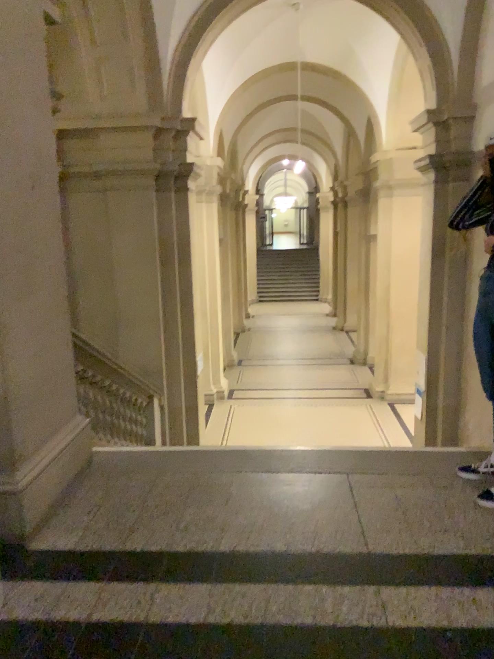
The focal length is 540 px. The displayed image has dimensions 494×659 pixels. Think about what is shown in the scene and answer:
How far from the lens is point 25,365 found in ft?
7.70

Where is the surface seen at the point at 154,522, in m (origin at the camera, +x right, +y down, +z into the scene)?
(-0.41, 0.89, 2.41)

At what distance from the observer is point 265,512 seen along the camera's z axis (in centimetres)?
247

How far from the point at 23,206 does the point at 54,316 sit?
1.91ft

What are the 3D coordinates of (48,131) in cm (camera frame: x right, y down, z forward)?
(-97, -94, 267)

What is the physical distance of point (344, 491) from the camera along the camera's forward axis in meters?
2.65

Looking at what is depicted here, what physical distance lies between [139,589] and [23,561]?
48 cm

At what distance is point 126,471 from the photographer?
2887 millimetres

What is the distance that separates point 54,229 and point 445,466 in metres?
2.33

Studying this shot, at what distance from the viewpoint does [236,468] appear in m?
2.91

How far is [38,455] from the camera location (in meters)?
2.44

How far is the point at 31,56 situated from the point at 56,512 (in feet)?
6.75

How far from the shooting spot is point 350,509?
8.13 ft

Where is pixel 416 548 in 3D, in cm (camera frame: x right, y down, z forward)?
(68, 90, 217)

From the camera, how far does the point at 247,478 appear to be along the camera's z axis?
2803 millimetres

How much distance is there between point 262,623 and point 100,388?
3143mm

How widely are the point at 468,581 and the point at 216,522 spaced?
103 centimetres

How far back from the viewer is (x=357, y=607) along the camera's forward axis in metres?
1.84
